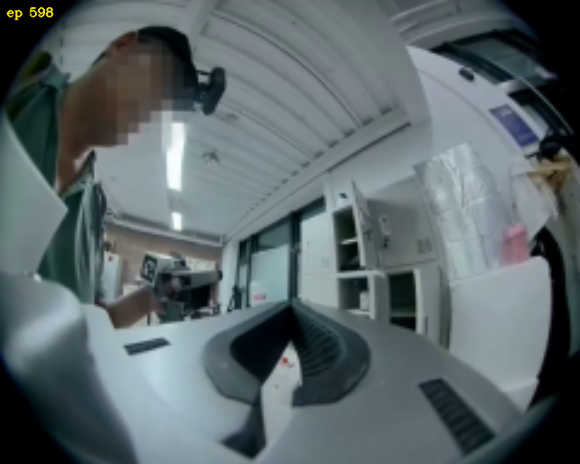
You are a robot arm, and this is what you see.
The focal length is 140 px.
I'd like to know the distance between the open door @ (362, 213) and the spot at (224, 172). 2.12 metres
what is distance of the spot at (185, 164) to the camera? 1.65 metres
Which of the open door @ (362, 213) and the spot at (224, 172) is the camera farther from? the spot at (224, 172)
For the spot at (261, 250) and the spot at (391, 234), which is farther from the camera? the spot at (261, 250)
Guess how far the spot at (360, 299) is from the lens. 0.73 metres
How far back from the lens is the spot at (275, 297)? 2.42 metres
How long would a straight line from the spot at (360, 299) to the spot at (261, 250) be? 2.90 metres
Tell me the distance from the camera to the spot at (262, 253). 3.19 metres
